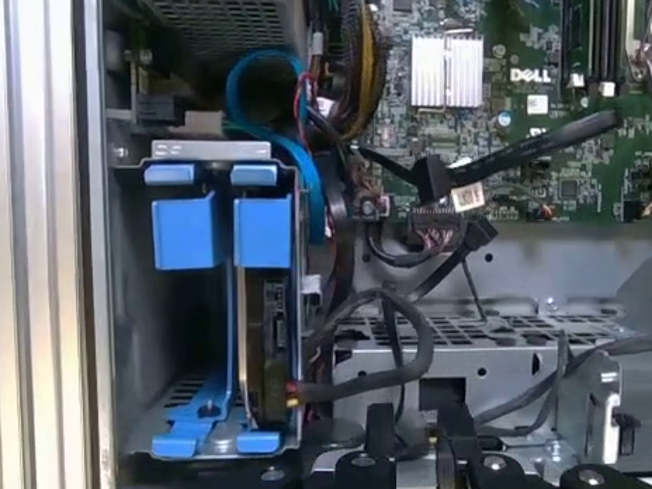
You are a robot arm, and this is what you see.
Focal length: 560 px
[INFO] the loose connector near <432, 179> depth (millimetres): 173
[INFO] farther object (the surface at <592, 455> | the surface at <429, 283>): surface at <429, 283>
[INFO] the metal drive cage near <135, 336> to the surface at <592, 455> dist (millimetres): 202
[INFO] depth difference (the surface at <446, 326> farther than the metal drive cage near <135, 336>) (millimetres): 83
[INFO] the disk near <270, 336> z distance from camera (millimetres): 222
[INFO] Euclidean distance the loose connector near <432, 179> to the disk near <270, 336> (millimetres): 93
